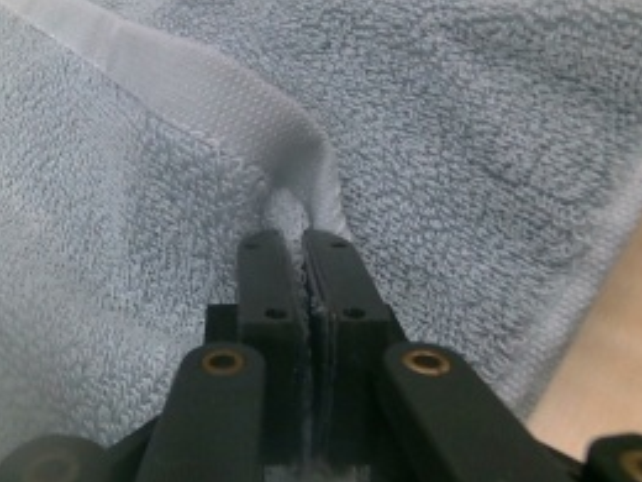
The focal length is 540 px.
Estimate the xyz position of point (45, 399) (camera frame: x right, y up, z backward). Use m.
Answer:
(-0.053, -0.031, -0.097)

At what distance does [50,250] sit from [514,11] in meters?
0.119

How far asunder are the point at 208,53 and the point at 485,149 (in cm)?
7.4

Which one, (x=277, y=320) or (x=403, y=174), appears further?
(x=403, y=174)

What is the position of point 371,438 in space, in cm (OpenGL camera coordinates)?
(0.7, -2.8, -7.8)

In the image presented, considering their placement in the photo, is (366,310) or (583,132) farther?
(583,132)

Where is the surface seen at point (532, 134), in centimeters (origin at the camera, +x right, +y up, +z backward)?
(4.1, 2.1, -11.2)

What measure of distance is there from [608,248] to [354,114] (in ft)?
0.194

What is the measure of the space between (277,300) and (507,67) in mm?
79

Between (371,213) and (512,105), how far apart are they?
38 mm

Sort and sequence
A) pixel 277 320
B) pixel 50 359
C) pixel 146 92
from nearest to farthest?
pixel 277 320 → pixel 50 359 → pixel 146 92

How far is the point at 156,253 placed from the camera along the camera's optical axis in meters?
0.112

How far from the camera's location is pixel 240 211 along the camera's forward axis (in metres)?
0.113

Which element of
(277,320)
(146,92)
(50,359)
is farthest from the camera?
(146,92)

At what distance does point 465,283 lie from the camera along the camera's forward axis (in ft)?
0.329

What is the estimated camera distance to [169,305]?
0.105m

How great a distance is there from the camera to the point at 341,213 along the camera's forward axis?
11.4 cm

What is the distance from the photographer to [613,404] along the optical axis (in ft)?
0.362

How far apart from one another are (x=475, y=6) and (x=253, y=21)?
0.199 feet

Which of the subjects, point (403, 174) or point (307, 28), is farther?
point (307, 28)

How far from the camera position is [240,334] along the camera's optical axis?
0.246ft

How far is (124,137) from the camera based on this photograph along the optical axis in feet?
0.444

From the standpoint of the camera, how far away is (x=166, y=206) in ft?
0.380
